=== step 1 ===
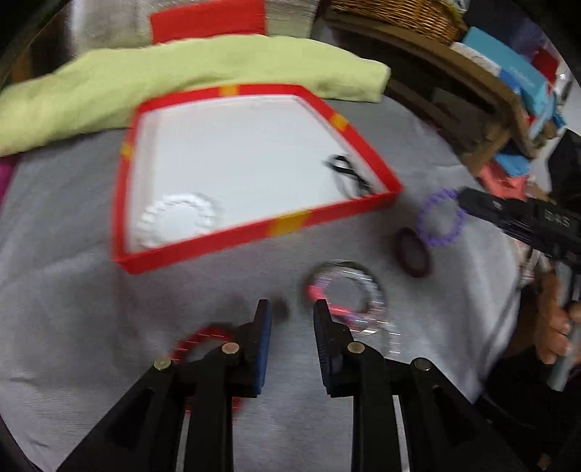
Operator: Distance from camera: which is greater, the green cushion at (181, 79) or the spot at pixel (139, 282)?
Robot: green cushion at (181, 79)
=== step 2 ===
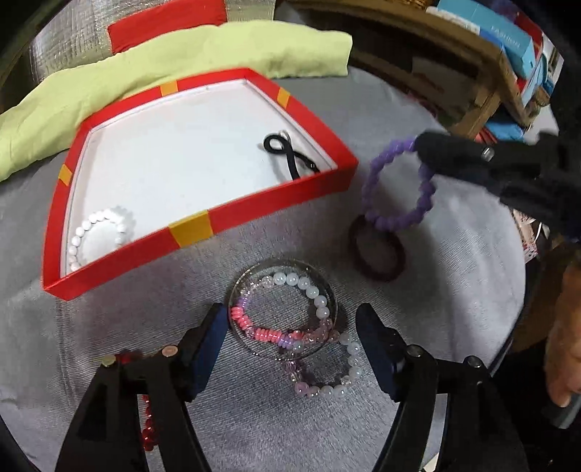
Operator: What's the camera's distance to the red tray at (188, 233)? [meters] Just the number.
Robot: 0.129
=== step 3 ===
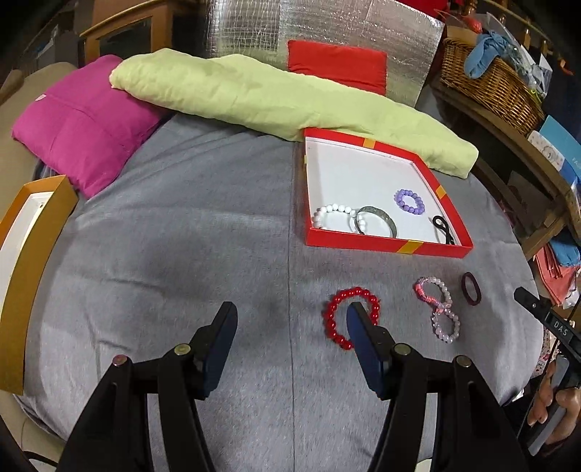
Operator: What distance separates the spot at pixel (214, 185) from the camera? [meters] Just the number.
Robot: 0.294
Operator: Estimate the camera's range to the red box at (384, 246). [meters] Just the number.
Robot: 0.253
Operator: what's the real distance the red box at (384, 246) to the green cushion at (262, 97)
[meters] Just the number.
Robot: 0.315
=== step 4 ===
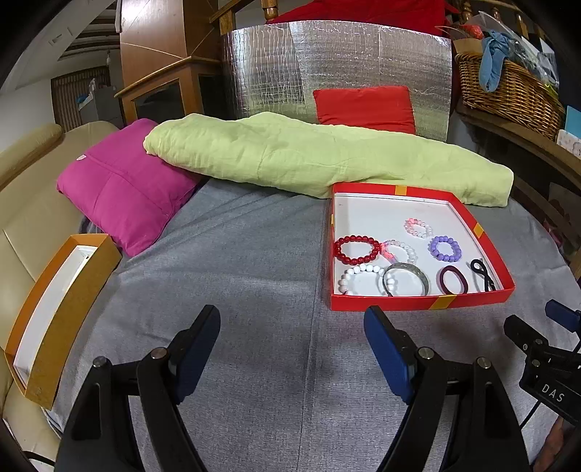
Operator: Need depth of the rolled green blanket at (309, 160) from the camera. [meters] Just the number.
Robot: 0.381
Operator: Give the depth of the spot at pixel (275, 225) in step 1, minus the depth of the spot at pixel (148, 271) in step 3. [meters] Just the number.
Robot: -0.041
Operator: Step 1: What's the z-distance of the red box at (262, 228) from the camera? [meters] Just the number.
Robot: 0.162
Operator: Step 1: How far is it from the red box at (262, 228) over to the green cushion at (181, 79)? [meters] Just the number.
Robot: 0.271
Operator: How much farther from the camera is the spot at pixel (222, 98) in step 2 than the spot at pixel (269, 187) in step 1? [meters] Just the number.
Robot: 0.031
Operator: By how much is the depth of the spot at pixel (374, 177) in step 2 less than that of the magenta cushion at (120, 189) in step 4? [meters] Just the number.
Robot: 0.228
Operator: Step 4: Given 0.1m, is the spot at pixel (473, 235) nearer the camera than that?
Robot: no
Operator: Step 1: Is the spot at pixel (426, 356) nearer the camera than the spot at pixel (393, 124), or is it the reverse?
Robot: spot at pixel (426, 356)
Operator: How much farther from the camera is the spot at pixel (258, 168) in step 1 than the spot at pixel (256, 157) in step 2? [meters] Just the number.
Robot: 0.033
